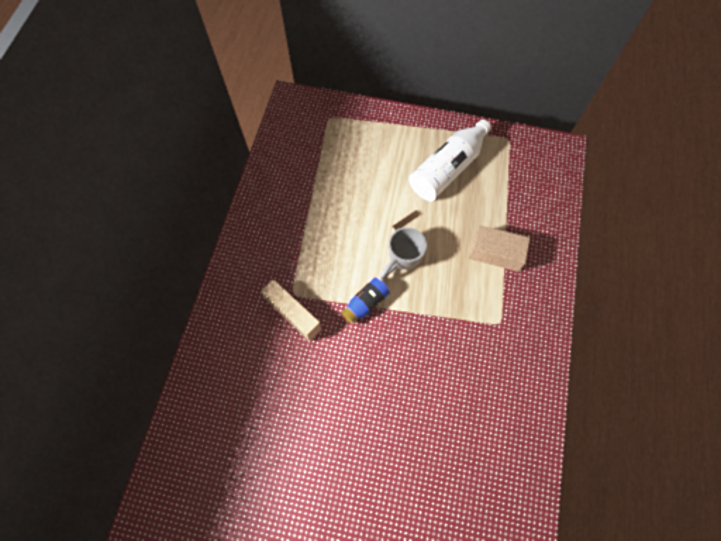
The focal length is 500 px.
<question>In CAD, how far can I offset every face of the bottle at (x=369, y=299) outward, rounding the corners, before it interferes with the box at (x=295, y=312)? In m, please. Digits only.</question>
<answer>0.047</answer>
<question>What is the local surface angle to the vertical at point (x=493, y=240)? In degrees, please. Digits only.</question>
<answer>90</answer>
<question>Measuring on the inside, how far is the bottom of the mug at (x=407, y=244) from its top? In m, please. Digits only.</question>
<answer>0.048</answer>
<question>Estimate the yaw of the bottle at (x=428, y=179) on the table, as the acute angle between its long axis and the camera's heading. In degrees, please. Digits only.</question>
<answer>43</answer>
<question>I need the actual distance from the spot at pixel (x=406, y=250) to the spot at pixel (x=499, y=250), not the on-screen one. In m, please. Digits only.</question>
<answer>0.177</answer>
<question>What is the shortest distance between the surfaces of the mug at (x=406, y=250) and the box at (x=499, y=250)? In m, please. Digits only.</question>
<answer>0.090</answer>
